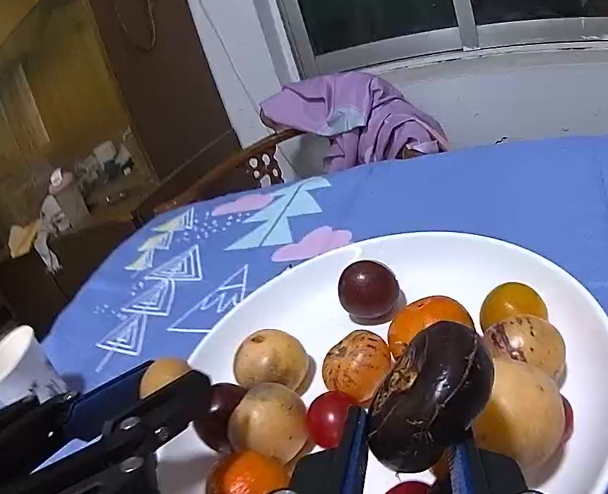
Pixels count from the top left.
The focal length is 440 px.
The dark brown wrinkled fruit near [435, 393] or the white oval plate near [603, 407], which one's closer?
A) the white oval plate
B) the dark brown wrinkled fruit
B)
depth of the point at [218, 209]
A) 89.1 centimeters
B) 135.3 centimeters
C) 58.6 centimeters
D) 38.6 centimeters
C)
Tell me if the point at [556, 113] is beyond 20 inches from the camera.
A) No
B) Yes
B)
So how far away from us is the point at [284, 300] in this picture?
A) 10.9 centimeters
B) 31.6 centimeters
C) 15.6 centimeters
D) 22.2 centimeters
B)
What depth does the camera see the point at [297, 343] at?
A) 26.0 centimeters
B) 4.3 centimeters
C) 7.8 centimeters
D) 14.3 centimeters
A)
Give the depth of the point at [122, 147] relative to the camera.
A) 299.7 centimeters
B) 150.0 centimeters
B)
